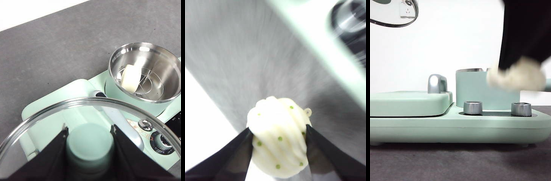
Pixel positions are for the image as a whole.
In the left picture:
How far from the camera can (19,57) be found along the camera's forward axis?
541mm

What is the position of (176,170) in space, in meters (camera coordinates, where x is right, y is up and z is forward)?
(0.187, -0.173, 0.374)

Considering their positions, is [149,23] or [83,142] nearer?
[83,142]

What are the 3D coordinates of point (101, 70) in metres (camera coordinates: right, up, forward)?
(0.034, 0.063, 0.530)

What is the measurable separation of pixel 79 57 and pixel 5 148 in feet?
1.453

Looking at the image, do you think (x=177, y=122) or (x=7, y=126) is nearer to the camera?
(x=177, y=122)

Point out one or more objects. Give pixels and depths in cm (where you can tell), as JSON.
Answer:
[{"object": "wire rack", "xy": [151, 84]}, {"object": "smooth bun", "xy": [131, 78], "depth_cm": 36.4}, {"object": "glass lid", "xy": [42, 124]}]

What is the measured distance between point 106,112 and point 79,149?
0.734ft

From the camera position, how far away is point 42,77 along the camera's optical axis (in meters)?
0.503

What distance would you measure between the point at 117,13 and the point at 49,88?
43.6cm

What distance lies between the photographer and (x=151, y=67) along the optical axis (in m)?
0.407

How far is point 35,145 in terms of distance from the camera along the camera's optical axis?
1.030ft

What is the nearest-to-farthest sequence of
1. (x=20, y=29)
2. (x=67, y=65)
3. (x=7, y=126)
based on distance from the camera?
(x=7, y=126), (x=67, y=65), (x=20, y=29)

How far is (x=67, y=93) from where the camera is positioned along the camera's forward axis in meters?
0.373

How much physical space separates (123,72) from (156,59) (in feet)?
0.278

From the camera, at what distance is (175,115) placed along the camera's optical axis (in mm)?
391

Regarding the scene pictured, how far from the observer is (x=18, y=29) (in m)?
0.614

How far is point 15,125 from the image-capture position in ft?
1.374
